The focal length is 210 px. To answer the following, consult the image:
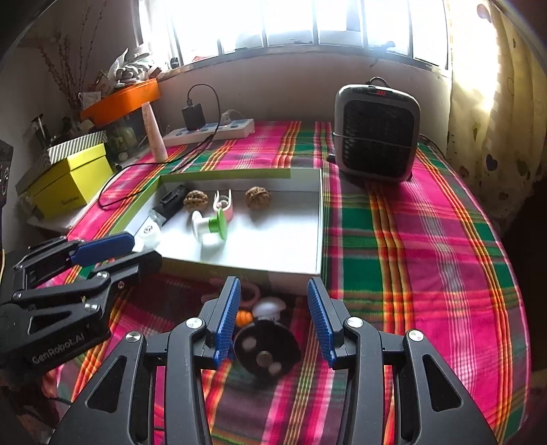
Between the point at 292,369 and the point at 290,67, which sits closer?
the point at 292,369

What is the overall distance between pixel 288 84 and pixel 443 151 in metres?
0.51

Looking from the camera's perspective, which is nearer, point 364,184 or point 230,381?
point 230,381

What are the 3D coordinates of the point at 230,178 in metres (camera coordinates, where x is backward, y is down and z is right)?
(-0.271, -0.067, -0.055)

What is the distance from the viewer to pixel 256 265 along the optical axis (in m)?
0.19

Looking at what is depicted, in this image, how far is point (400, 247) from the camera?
0.19 metres

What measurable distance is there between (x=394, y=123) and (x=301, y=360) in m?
0.27

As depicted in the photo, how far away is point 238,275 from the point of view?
15.9 cm

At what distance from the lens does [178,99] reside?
1.775ft

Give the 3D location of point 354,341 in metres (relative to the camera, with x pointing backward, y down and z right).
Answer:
(-0.070, 0.044, 0.032)

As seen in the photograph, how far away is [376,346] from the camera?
6.1 cm

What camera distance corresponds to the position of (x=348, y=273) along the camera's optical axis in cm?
17.7

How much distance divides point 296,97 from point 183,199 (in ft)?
1.45

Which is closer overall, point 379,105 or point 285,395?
point 285,395

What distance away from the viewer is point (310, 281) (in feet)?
0.38

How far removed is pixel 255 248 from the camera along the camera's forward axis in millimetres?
208

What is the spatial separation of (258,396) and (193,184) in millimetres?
271

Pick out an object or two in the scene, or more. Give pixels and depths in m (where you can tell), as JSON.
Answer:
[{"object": "shallow white tray", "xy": [320, 218]}, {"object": "plaid-covered tabletop", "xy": [410, 240], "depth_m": 0.192}, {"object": "pink ring", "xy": [251, 294]}]
